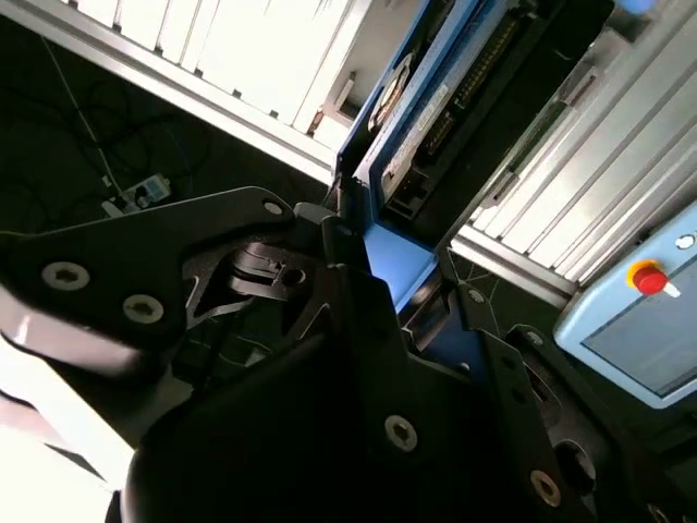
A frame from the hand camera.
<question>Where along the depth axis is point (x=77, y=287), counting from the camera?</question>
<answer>2.6 in</answer>
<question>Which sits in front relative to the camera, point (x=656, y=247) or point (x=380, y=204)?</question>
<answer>point (x=380, y=204)</answer>
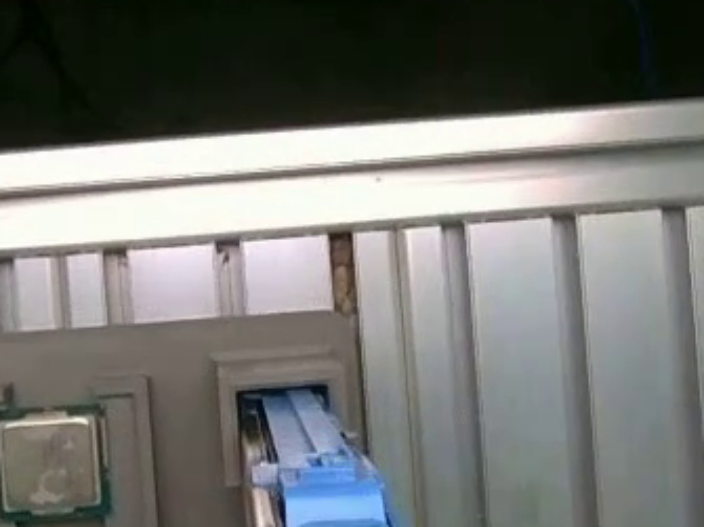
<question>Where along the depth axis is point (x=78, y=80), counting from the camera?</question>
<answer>41.9 in</answer>
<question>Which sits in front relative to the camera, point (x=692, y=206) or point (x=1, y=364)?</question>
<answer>point (x=1, y=364)</answer>
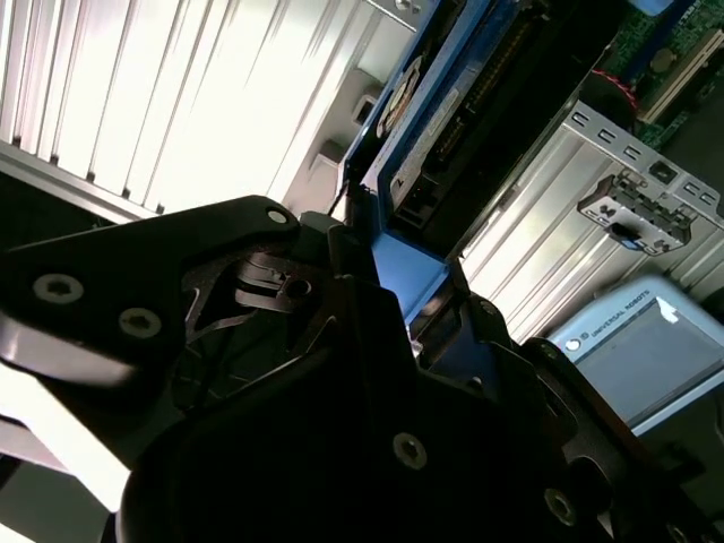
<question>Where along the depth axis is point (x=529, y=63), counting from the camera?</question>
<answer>4.4 in</answer>
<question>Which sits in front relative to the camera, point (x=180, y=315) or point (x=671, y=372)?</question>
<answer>point (x=180, y=315)</answer>
